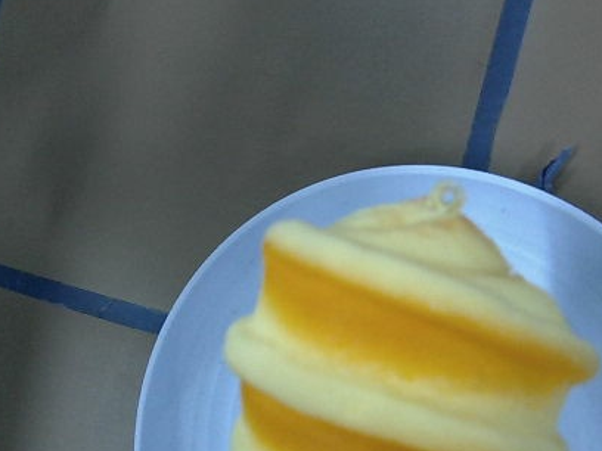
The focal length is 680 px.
the depth at the point at (x=499, y=204)?
A) 32 inches B) 9 inches C) 21 inches D) 14 inches
-> B
Is the point at (x=483, y=25) more distant from the camera than 6 inches?
A) No B) Yes
-> B
Which has the larger distance to the camera, the point at (x=468, y=65) or the point at (x=126, y=128)?
A) the point at (x=126, y=128) B) the point at (x=468, y=65)
-> A
what depth is the point at (x=238, y=438) at
A) 9 inches B) 4 inches C) 2 inches
-> B
What's the z-distance of the point at (x=56, y=174) from the camera?
A) 12 inches B) 7 inches
-> A
What is the depth value of the point at (x=344, y=109)?
A) 5 inches B) 3 inches C) 11 inches
-> C
I'd like to know the distance between the point at (x=468, y=65) and the point at (x=238, y=438).
A) 17 inches B) 11 inches C) 27 inches D) 7 inches
-> D
Between the point at (x=499, y=204) and the point at (x=56, y=174), how far is it?
A) 5 inches B) 8 inches C) 19 inches D) 12 inches
-> B
